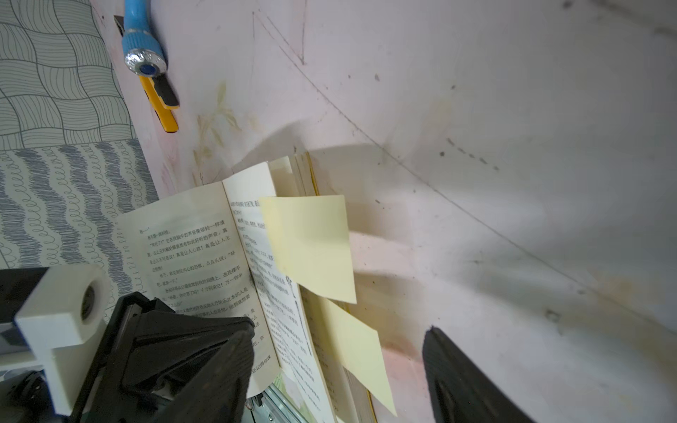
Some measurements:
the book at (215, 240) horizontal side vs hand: Left
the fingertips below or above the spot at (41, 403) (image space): Above
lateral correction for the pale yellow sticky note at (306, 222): Left
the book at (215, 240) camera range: 235 millimetres
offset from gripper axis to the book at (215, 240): Left: 121 millimetres, then down: 44 millimetres
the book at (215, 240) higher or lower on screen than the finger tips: Higher
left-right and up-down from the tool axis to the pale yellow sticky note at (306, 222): Left: 16 millimetres, then up: 23 millimetres
